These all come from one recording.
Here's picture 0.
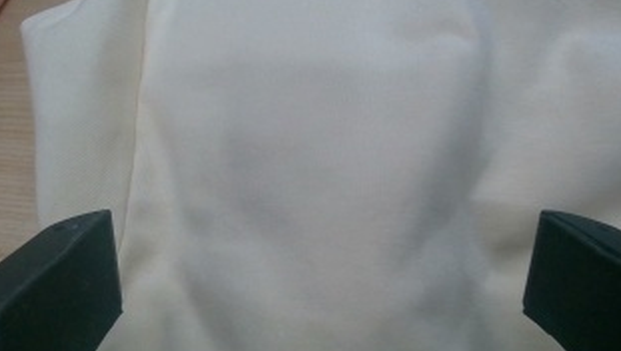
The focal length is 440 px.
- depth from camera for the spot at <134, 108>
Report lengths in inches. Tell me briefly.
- Around 5.7 inches.
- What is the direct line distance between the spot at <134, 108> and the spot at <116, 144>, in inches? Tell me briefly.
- 0.7 inches
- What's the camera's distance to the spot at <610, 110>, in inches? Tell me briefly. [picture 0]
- 5.0 inches from the camera.
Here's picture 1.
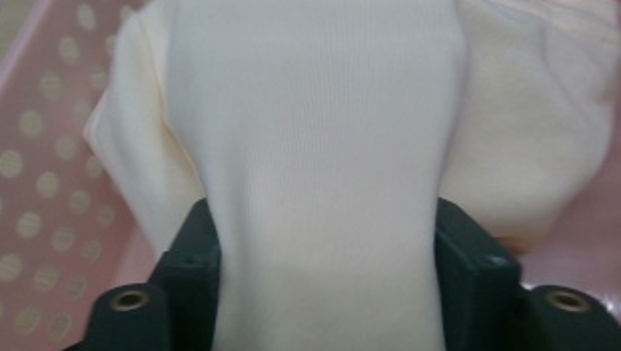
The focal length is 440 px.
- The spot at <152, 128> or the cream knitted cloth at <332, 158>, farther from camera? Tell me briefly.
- It's the spot at <152, 128>.
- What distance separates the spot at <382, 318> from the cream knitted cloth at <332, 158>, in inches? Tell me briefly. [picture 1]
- The distance is about 1.2 inches.
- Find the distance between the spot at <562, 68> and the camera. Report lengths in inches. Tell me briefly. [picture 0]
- 5.3 inches from the camera.
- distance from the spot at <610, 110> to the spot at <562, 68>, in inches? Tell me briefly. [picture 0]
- That's roughly 0.7 inches.
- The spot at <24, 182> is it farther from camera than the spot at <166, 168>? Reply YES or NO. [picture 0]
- YES
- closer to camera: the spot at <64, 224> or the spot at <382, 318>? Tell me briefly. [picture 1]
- The spot at <382, 318>, by the look of it.
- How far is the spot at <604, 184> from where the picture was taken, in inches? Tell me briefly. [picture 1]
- That's 6.2 inches.
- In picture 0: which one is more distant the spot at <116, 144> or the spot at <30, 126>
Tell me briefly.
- That would be the spot at <30, 126>.
